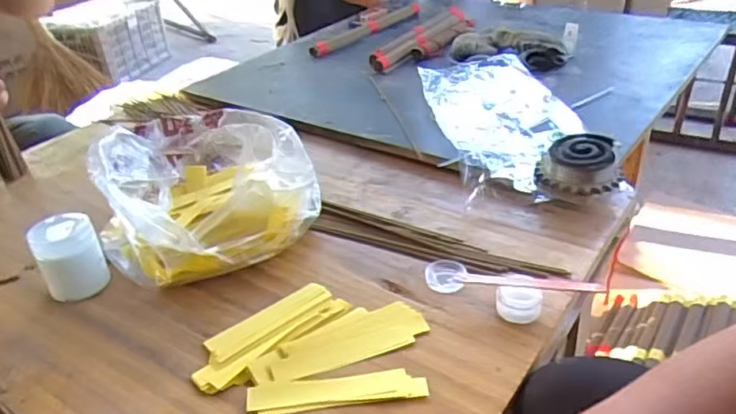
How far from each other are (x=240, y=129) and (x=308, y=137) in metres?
0.16

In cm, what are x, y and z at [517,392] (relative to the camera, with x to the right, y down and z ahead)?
(11.0, 13.6, 42.9)

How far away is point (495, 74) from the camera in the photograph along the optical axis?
2.800 ft

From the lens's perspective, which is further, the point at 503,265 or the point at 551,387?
the point at 503,265

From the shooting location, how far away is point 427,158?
27.66 inches

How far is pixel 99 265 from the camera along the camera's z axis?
0.56 metres

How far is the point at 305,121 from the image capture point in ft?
2.70

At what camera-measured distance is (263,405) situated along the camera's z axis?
0.43m

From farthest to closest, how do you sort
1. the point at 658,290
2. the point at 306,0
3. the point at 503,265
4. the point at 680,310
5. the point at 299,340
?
1. the point at 306,0
2. the point at 658,290
3. the point at 680,310
4. the point at 503,265
5. the point at 299,340

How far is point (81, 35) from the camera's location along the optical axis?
2.18 metres

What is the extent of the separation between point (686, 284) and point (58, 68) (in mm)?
2000

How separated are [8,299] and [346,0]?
1.17 meters

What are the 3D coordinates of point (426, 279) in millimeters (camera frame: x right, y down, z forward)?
(54, 66, 535)

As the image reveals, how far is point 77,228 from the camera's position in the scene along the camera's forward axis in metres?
0.54

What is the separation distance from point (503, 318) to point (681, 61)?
0.62 m

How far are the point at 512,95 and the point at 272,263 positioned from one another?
41.1cm

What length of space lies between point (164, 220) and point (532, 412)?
0.35 m

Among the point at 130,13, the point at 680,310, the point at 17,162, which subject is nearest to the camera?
the point at 17,162

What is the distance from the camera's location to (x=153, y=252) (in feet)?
1.79

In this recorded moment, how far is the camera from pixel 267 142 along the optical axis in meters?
0.66

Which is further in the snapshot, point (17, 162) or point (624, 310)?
point (624, 310)

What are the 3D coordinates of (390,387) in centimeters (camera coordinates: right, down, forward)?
(1.7, 13.5, 43.6)

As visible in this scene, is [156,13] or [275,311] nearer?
[275,311]
